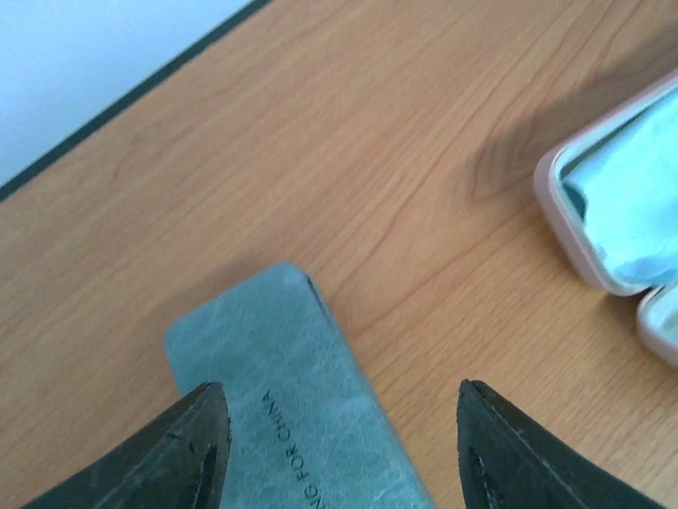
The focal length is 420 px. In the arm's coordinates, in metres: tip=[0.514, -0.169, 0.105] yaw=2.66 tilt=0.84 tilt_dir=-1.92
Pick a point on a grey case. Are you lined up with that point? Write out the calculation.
Grey case: at (316, 444)
Going straight down, the gripper lands at: (364, 415)
Gap right in the image ≈ -0.017 m
Gap up in the image ≈ -0.010 m
Image right, in the arm's axes = (cos(yaw), sin(yaw)) = (cos(2.66), sin(2.66)) = (-0.886, 0.463)
Image up, in the arm's axes = (-sin(yaw), cos(yaw)) = (-0.463, -0.886)
Move = gap right * image right + gap up * image up = -0.017 * (-0.886, 0.463) + (-0.010) * (-0.463, -0.886) = (0.020, 0.001) m
Goal = tip + move = (0.514, -0.169) + (0.020, 0.001) = (0.534, -0.168) m
Distance to move = sqrt(0.020^2 + 0.001^2) = 0.02002 m
Lined up (within 0.02 m)? 0.02002 >= 0.02, so no
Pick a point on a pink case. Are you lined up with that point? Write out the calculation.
Pink case: at (658, 310)
Going straight down, the gripper lands at: (364, 415)
Gap right in the image ≈ 0.120 m
Gap up in the image ≈ 0.040 m
Image right, in the arm's axes = (cos(yaw), sin(yaw)) = (cos(2.66), sin(2.66)) = (-0.886, 0.463)
Image up, in the arm's axes = (-sin(yaw), cos(yaw)) = (-0.463, -0.886)
Move = gap right * image right + gap up * image up = 0.120 * (-0.886, 0.463) + 0.040 * (-0.463, -0.886) = (-0.125, 0.020) m
Goal = tip + move = (0.514, -0.169) + (-0.125, 0.020) = (0.389, -0.149) m
Distance to move = sqrt((-0.125)^2 + 0.020^2) = 0.127 m
Lined up (within 0.02 m)? 0.127 >= 0.02, so no
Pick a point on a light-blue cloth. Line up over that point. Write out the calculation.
Light-blue cloth: at (627, 179)
Going straight down, the gripper lands at: (364, 415)
Gap right in the image ≈ 0.113 m
Gap up in the image ≈ 0.092 m
Image right, in the arm's axes = (cos(yaw), sin(yaw)) = (cos(2.66), sin(2.66)) = (-0.886, 0.463)
Image up, in the arm's axes = (-sin(yaw), cos(yaw)) = (-0.463, -0.886)
Move = gap right * image right + gap up * image up = 0.113 * (-0.886, 0.463) + 0.092 * (-0.463, -0.886) = (-0.143, -0.029) m
Goal = tip + move = (0.514, -0.169) + (-0.143, -0.029) = (0.371, -0.198) m
Distance to move = sqrt((-0.143)^2 + (-0.029)^2) = 0.146 m
Lined up before moving (within 0.02 m)? 0.146 >= 0.02, so no
